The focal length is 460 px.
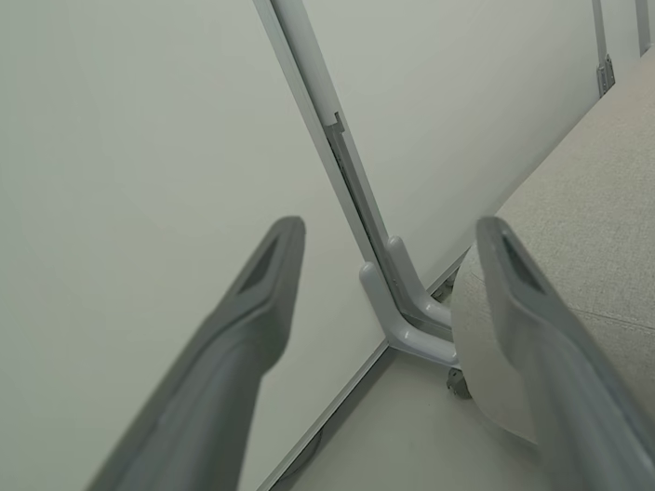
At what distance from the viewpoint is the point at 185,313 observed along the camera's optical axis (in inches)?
24.61

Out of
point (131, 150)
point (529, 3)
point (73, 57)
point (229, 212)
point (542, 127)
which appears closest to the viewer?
point (73, 57)

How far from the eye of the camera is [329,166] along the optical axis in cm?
72.9

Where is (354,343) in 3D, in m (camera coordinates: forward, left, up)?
(0.825, -0.050, -0.171)

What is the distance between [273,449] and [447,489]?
0.886ft

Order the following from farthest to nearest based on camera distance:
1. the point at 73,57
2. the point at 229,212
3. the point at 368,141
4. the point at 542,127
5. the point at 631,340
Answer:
the point at 542,127, the point at 368,141, the point at 229,212, the point at 73,57, the point at 631,340

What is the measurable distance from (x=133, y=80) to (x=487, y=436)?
2.308 feet

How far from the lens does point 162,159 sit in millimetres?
572

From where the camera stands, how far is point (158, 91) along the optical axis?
1.820 ft

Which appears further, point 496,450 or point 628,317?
point 496,450

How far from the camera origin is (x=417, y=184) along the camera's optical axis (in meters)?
0.867

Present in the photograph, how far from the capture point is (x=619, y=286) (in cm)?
39.9

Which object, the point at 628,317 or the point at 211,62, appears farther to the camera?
the point at 211,62

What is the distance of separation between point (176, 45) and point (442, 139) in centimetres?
53.4

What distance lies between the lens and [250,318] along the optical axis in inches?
3.38

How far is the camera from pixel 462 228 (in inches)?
38.63

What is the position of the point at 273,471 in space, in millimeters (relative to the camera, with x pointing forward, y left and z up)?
(755, 79, -346)

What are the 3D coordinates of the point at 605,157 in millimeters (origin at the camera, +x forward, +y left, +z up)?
(556, -374, 117)

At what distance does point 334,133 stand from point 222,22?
229mm

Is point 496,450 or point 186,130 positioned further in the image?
point 496,450

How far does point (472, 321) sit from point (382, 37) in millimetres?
503

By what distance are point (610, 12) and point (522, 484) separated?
141.9cm

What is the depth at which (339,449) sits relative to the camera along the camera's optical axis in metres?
0.815
